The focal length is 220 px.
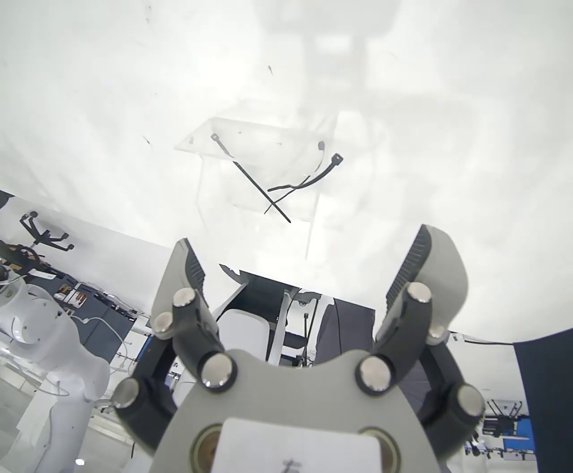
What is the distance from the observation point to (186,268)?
9.6 cm

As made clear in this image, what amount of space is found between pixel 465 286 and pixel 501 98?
0.10m

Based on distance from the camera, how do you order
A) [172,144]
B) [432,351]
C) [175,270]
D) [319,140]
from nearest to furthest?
1. [432,351]
2. [175,270]
3. [319,140]
4. [172,144]

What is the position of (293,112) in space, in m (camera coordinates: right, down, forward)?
(0.002, -0.070, 0.133)

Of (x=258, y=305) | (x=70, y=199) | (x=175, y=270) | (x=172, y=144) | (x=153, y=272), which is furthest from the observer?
(x=153, y=272)

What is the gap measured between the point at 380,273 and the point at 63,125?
356 mm

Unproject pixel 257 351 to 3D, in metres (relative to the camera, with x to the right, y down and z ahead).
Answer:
(-0.087, 0.333, 0.547)

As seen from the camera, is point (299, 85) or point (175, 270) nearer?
point (175, 270)

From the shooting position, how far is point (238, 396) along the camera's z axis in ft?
0.17

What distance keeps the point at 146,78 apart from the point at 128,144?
0.07 metres

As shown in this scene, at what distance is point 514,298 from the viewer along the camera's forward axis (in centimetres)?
21.4

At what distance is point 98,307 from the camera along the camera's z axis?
2.72 m

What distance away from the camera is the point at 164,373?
0.07 meters

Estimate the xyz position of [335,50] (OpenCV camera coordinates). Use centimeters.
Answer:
(2.3, -8.8, 10.6)

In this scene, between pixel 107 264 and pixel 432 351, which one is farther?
pixel 107 264

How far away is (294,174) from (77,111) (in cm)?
19.9

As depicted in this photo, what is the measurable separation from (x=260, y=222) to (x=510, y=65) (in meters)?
0.20

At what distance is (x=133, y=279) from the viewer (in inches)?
96.70

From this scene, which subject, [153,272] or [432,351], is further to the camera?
[153,272]

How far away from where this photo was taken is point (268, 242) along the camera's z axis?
247mm

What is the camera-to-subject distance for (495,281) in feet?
0.66

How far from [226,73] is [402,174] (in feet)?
0.43

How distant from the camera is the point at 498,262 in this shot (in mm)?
183
